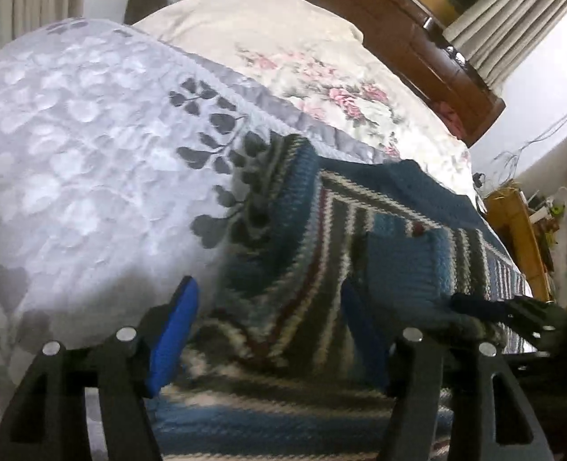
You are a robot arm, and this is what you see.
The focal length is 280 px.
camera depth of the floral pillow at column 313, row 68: 81.8 centimetres
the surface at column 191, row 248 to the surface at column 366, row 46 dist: 160.1 centimetres
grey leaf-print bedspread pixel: column 58, row 153
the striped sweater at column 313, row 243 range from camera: 19.9 centimetres
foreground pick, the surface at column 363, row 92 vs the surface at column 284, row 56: the surface at column 284, row 56
